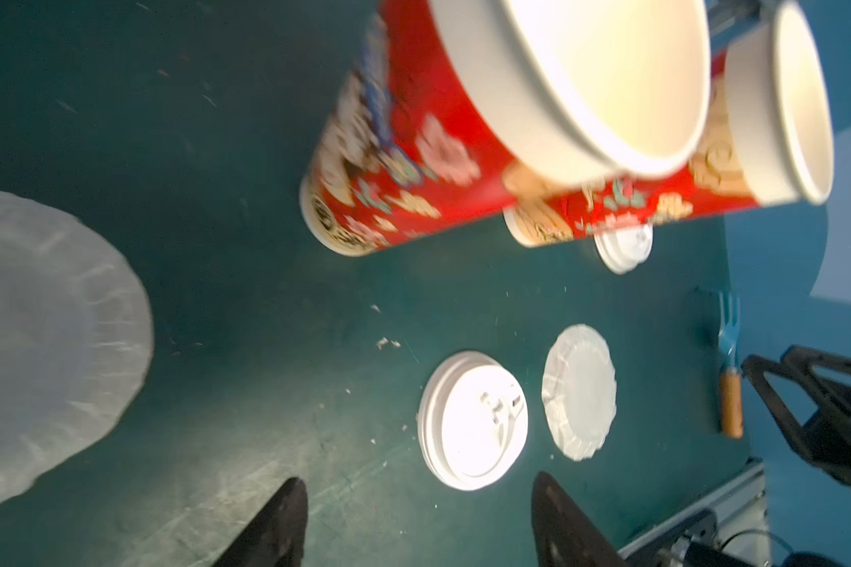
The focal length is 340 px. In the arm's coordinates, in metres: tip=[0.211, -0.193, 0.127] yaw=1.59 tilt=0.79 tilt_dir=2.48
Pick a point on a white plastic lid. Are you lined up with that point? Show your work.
White plastic lid: at (473, 417)
Spot straight below the gripper: (306, 402)
Offset right in the image ≈ 0.109 m
Offset up in the image ≈ -0.018 m
Image right, in the arm's axes = (cos(yaw), sin(yaw)) = (cos(1.59), sin(1.59)) = (-0.019, 1.000)
Image up, in the arm's axes = (-sin(yaw), cos(yaw)) = (-1.000, -0.019)
Move = offset right × image right + offset up × image up = 0.109 × (-0.019, 1.000) + (-0.018) × (-1.000, -0.019) = (0.016, 0.109) m
Goal = tip + move = (0.211, -0.193) + (0.016, 0.109) = (0.227, -0.084) m
Length of the move = √(0.016² + 0.109²) = 0.110 m
Lined up (within 0.02 m)? 0.110 ≥ 0.02, so no
